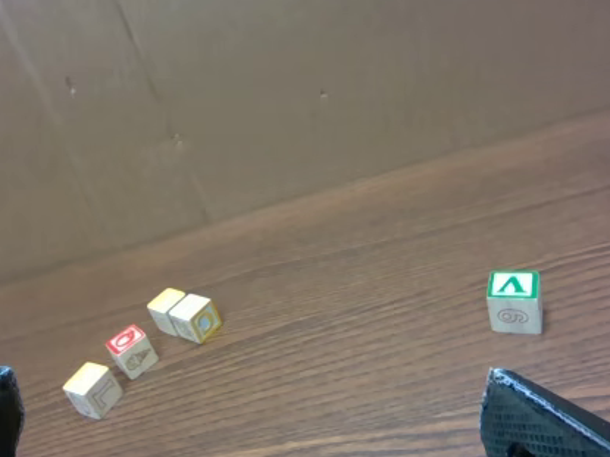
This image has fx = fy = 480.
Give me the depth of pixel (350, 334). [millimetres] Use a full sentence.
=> Relative to the camera, pixel (350, 334) sits at a depth of 379 mm.
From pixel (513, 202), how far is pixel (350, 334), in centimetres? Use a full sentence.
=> Pixel (513, 202) and pixel (350, 334) are 21.6 cm apart.
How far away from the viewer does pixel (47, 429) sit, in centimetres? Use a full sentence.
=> The distance between the lens and pixel (47, 429) is 37.6 cm.
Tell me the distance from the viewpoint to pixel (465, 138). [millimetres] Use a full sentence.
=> The distance from the camera to pixel (465, 138) is 602 mm.
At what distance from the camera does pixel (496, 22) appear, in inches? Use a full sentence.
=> In this image, the depth of pixel (496, 22) is roughly 21.4 in.
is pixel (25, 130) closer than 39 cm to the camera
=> No.
